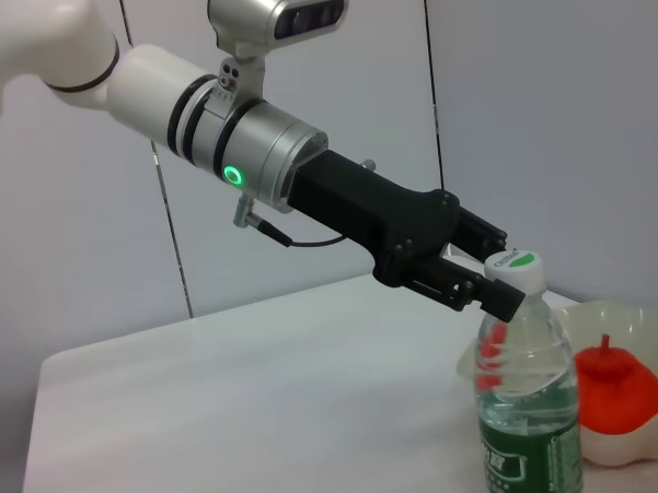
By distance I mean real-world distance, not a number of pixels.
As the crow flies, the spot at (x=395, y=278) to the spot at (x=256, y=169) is 10.2 centimeters.
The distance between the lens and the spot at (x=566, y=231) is 77.4 centimeters.
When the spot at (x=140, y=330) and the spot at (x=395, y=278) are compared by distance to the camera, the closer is the spot at (x=395, y=278).
